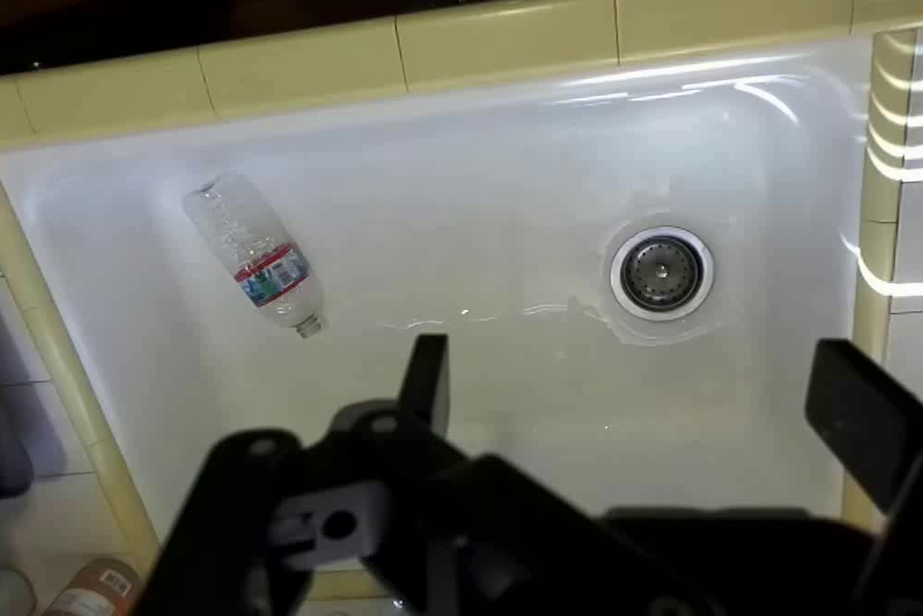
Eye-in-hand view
Question: For a 22 cm opening, is the metal drain near x=663, y=263 narrow enough? Format: JSON
Answer: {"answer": true}

Question: i need the depth for the metal drain near x=663, y=263
Give it in centimeters. Format: JSON
Answer: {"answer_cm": 71.1}

